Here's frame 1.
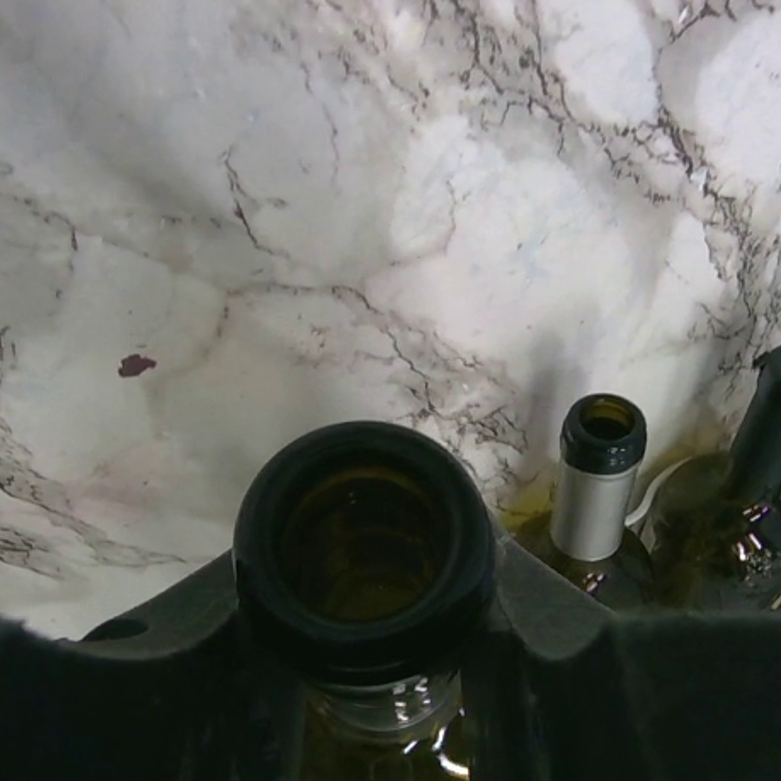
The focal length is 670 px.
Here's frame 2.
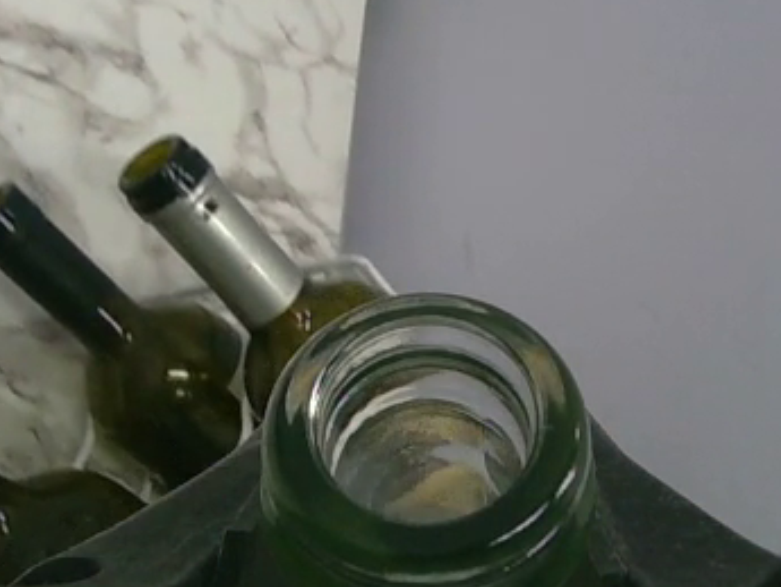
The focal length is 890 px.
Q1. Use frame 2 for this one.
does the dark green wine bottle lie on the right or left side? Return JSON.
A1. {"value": "left"}

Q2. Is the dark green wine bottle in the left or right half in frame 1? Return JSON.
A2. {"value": "right"}

